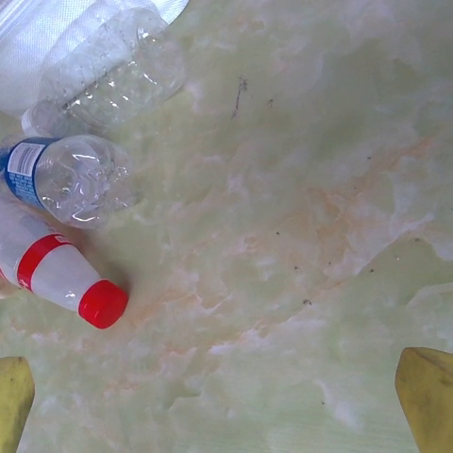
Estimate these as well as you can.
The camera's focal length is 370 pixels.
1. how far do I still have to push forward to be even with the red-capped bottle at x=34, y=260
Report lengths in centimeters. A rough figure will do. Digits only.
16
2. how far do I still have to push forward to be even with the blue-labelled bottle at x=68, y=177
Report lengths in centimeters. A rough figure will do. Digits only.
16
3. Based on this wrist cam shot, is the red-capped bottle at x=34, y=260 left of where the TCP is now? (yes/no)
Yes.
4. The gripper should point straight at the blue-labelled bottle at x=68, y=177. How far must it move in each in-plane direction (centimeters)? A rough figure will do. Digits only. Positive means right and up.
[-9, 0]
